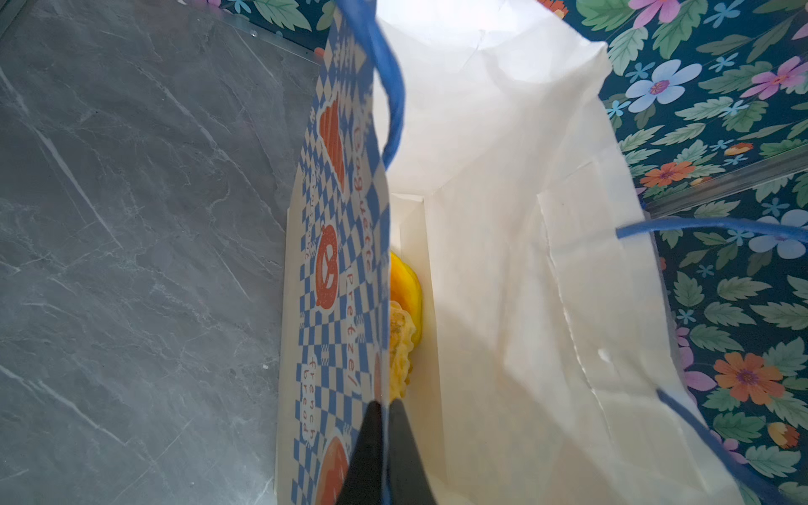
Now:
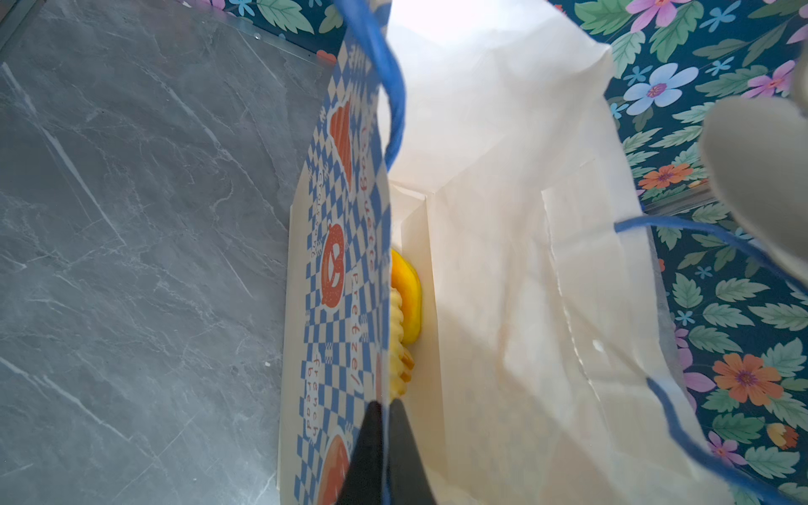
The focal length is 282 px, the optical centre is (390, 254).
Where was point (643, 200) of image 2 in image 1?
[644, 198]
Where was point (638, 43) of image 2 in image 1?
[640, 40]
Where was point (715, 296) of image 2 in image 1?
[716, 294]
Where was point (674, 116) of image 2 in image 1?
[677, 113]
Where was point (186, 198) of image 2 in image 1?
[182, 199]
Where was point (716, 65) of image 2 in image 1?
[720, 61]
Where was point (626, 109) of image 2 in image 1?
[628, 106]
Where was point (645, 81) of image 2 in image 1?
[648, 78]
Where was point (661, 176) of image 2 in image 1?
[663, 174]
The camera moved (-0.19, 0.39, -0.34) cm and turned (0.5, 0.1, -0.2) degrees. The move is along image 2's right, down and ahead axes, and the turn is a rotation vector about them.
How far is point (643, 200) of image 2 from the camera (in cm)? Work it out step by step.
Match in image 1: (644, 198)
Lens distortion: small
With the camera's turn undone = (644, 198) rotated by (-0.5, -0.1, 0.2) degrees = (643, 202)
Parallax in y = 202 − 200 = 2 px, too small to triangulate
Depth ≈ 71.9 cm
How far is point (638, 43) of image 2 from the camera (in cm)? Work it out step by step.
Match in image 1: (640, 40)
Lens distortion: small, but non-square pixels can throw off triangulation
Depth ≈ 39.6 cm
